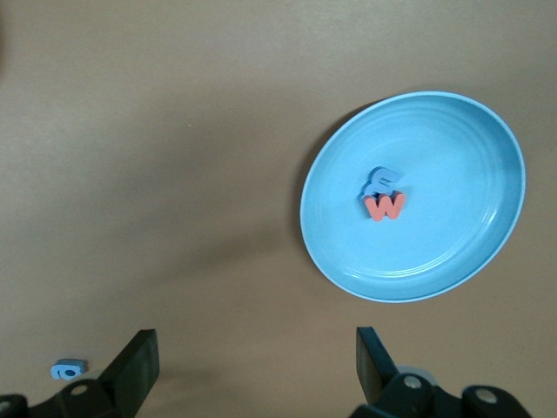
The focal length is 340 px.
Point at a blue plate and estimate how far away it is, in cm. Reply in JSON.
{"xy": [452, 148], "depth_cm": 29.6}
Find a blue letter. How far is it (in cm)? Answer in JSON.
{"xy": [380, 180], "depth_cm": 30.4}
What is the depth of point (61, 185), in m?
0.304
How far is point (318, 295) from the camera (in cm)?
35.8
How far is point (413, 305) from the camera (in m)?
0.366
